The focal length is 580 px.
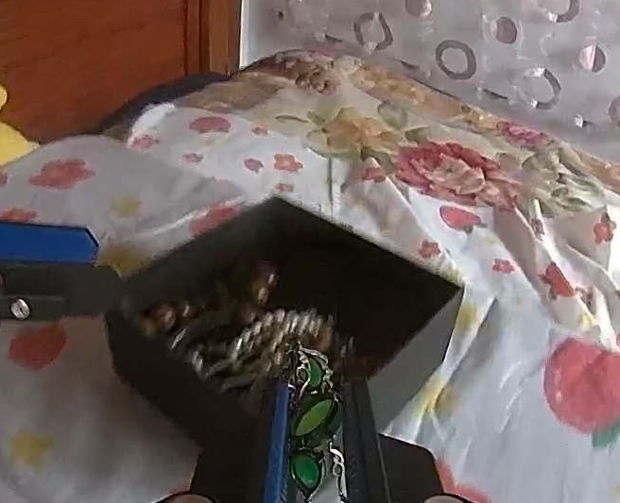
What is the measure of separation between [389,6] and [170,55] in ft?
3.418

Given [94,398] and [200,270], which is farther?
[200,270]

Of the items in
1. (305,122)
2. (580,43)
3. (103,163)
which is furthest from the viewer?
(580,43)

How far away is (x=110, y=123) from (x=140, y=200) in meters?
0.775

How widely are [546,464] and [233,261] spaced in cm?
20.2

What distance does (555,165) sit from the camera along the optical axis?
1151mm

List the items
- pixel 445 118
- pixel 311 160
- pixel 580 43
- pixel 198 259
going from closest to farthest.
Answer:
pixel 198 259
pixel 311 160
pixel 445 118
pixel 580 43

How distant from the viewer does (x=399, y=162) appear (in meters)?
1.087

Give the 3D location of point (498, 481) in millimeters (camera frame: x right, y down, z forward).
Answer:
(90, 110, 253)

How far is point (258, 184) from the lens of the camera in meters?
0.968

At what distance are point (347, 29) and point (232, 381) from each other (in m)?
2.070

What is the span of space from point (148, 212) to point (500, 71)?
179.9 cm

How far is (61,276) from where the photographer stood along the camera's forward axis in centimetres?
16.8

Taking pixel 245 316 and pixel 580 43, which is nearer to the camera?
pixel 245 316

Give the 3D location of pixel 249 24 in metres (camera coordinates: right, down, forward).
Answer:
(-0.256, -0.954, 2.305)

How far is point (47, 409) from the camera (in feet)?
0.878

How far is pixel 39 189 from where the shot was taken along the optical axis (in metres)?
0.440

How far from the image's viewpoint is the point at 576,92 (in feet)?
5.956

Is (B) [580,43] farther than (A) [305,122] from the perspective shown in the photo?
Yes

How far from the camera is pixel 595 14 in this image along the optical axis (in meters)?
1.643

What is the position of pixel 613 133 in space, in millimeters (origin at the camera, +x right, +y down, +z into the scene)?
(1062, -415, 1815)

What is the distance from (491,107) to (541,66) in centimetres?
24.6

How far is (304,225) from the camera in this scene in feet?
1.087
